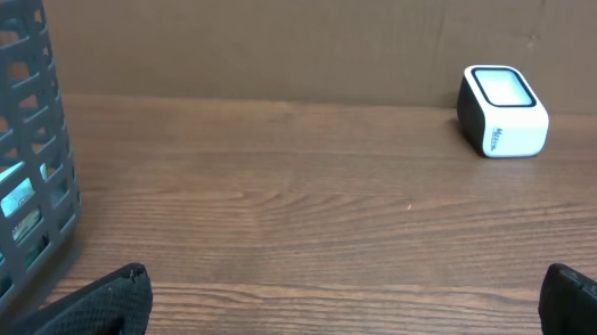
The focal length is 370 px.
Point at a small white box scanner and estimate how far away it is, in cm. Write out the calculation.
Location: (501, 112)
Edge pixels: (457, 111), (545, 111)
Apparent size = 545 − 457 = 88 px
Real size ≈ 11.4 cm
Distance from the camera = focal length × real size / apparent size = 370 × 11.4 / 88 = 47.9 cm
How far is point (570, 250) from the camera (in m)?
0.350
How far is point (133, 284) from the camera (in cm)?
8.8
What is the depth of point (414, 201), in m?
0.405
